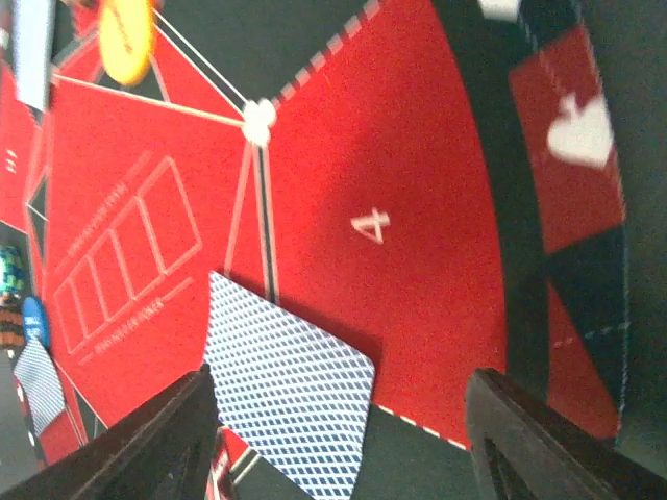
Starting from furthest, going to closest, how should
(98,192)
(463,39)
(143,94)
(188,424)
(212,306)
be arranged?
(98,192)
(143,94)
(212,306)
(463,39)
(188,424)

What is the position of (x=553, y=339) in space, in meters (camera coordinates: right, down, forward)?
(0.053, 0.021, 0.095)

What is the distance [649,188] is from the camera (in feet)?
0.27

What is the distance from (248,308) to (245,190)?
46 millimetres

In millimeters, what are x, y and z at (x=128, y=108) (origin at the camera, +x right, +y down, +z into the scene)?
(-103, -73, 207)

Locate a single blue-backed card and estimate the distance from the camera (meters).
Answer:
(287,391), 0.151 meters

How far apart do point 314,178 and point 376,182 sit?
24 mm

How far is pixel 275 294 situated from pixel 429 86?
8.7 cm

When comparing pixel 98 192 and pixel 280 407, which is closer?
pixel 280 407

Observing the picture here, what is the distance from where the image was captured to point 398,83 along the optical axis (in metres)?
0.11

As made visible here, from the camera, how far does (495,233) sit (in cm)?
10.2

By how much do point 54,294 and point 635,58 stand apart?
13.61 inches

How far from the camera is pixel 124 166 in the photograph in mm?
215

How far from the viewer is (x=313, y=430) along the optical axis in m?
0.14

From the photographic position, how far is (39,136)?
0.29 metres

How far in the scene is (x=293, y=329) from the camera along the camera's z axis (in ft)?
0.48

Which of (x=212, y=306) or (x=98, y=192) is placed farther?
(x=98, y=192)

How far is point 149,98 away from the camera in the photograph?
7.66 inches

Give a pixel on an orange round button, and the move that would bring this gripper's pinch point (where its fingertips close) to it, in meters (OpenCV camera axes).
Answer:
[127, 38], offset (-0.101, -0.137, 0.100)
